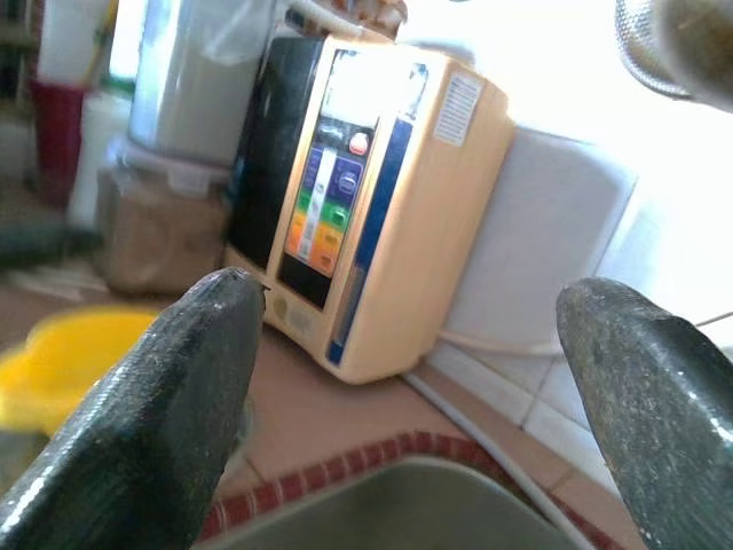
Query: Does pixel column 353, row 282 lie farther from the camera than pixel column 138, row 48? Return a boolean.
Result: false
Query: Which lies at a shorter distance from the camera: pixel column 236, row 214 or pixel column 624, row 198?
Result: It looks like pixel column 624, row 198 is nearer.
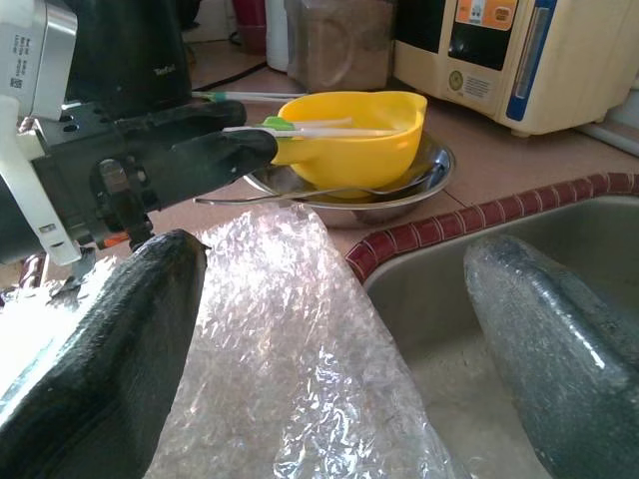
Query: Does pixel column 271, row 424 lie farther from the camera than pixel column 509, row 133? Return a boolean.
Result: false
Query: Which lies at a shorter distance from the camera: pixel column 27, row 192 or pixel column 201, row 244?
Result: It looks like pixel column 201, row 244 is nearer.
